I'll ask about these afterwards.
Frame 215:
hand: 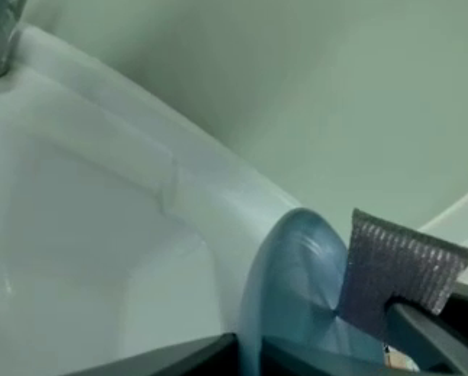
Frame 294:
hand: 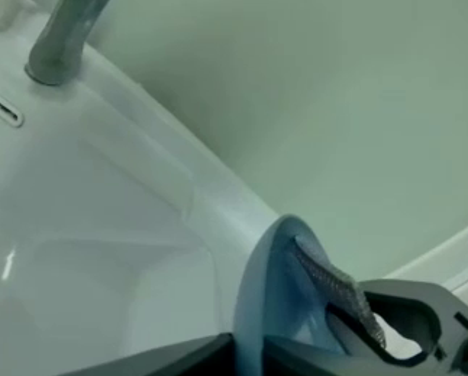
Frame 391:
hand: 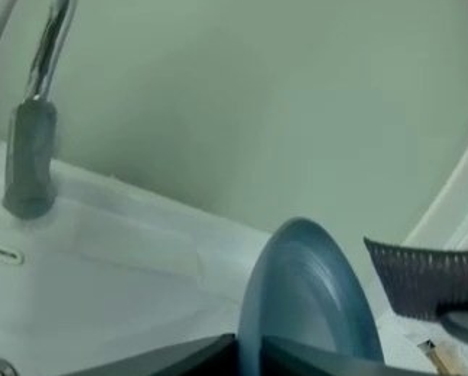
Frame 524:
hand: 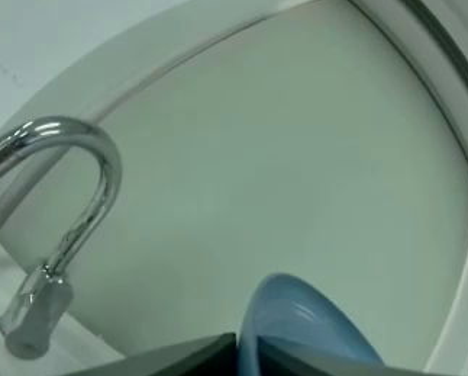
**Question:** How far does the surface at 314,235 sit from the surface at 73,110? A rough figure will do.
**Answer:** About 63 centimeters.

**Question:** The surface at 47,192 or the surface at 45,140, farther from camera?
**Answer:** The surface at 47,192.

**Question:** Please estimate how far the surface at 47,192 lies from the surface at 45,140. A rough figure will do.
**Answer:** About 37 centimeters.

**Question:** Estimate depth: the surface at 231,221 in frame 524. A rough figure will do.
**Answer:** About 49 centimeters.

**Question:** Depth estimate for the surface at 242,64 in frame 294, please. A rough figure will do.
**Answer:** About 40 centimeters.

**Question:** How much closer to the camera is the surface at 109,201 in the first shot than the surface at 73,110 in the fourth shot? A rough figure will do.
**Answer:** 18 centimeters.

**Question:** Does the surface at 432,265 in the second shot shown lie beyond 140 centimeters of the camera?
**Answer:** No.

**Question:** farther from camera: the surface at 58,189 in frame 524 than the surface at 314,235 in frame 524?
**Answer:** No.

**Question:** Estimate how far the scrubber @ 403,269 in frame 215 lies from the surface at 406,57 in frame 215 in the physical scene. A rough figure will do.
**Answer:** About 50 centimeters.

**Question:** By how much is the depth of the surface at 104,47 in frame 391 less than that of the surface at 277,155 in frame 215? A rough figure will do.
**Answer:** 17 centimeters.

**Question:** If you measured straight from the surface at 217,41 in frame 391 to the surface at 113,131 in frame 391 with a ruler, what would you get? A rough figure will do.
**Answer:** About 25 centimeters.

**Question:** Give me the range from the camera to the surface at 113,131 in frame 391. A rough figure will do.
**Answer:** About 39 centimeters.

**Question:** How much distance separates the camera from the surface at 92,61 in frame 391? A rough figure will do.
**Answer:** About 33 centimeters.

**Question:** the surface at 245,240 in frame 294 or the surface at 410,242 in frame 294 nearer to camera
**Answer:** The surface at 245,240 in frame 294.

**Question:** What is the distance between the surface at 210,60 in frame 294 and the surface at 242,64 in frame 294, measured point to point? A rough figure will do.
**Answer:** About 6 centimeters.

